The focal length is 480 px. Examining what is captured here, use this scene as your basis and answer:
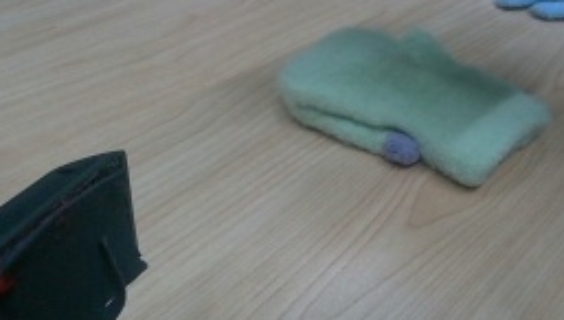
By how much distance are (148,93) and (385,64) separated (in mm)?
127

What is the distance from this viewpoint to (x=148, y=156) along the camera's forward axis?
21.7cm

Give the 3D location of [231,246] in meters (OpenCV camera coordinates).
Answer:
(-0.018, 0.031, 0.174)

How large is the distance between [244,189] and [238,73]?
0.313 feet

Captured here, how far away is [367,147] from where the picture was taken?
207 mm

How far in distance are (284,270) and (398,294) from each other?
0.039m

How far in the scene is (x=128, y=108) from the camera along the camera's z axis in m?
0.249

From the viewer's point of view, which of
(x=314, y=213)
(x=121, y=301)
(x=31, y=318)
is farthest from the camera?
(x=314, y=213)

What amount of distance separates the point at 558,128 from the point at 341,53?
0.355 feet

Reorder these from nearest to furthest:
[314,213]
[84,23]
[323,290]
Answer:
[323,290] < [314,213] < [84,23]

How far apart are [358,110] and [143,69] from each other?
13.9 cm

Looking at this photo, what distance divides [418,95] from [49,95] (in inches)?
7.63

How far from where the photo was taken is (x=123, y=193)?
0.090m

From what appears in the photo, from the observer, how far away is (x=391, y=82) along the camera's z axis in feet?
0.690

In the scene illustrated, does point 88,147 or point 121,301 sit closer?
point 121,301

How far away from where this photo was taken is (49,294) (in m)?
0.071

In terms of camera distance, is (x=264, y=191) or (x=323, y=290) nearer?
(x=323, y=290)

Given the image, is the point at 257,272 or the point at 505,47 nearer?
the point at 257,272

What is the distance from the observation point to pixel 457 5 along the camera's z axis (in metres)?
0.322

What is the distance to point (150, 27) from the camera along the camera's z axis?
0.325 metres

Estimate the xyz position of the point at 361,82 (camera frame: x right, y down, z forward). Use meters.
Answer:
(0.036, -0.035, 0.211)

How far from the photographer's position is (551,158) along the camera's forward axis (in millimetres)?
197

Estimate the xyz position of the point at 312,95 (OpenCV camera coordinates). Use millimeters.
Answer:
(14, -29, 213)
